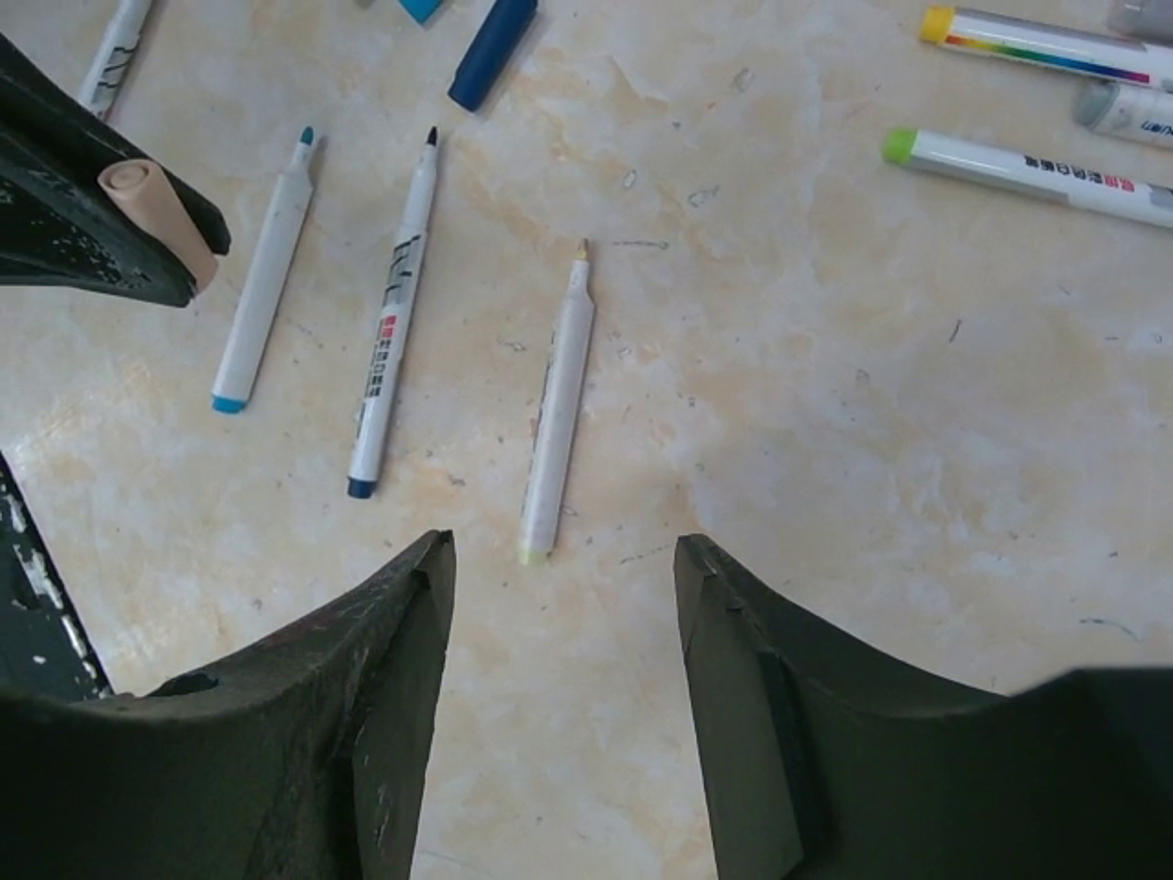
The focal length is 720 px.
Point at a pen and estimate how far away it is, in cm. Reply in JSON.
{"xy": [413, 230], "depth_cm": 25.2}
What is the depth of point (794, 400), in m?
0.236
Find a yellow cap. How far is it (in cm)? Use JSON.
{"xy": [930, 26], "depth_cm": 21.2}
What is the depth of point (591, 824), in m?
0.264
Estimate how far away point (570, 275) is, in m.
0.249
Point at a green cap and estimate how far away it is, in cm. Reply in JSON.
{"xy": [902, 138], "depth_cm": 21.5}
